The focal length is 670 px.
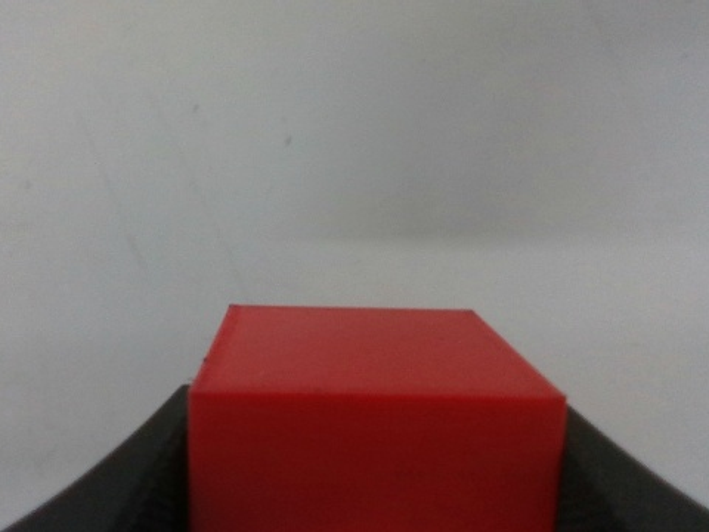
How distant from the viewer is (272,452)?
0.10 m

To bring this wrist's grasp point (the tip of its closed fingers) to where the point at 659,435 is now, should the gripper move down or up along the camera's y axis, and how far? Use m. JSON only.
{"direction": "down", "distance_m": 0.020}

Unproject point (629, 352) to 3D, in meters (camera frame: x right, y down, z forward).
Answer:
(0.083, 0.026, 0.207)

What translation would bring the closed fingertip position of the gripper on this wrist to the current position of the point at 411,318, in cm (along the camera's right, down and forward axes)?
(1.3, -1.9, 3.4)

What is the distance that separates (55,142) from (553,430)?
0.563 feet

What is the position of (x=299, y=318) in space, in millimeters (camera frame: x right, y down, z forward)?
(-12, 12, 150)

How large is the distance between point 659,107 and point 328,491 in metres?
0.16

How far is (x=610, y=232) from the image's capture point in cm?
20.5

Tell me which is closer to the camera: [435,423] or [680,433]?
[435,423]

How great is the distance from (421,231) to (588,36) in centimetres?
7.4

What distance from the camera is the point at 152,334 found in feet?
0.68

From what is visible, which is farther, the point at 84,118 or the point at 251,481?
the point at 84,118

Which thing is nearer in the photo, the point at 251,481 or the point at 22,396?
the point at 251,481

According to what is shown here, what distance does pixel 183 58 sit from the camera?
202 mm

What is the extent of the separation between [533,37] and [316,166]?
0.07 meters

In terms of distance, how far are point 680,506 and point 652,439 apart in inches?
5.47

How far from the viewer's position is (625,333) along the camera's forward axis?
0.21 meters

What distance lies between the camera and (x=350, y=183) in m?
0.20

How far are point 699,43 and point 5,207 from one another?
21.5cm

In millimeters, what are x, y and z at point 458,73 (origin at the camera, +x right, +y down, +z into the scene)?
(31, -58, 202)

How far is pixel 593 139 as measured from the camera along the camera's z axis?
203 mm

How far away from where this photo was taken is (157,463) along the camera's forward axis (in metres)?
0.09

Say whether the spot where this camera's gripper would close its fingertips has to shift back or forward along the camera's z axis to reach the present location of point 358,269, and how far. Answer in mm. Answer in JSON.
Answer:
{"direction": "forward", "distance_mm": 87}

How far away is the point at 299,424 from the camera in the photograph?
0.319 feet

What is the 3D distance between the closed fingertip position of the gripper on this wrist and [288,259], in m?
0.10
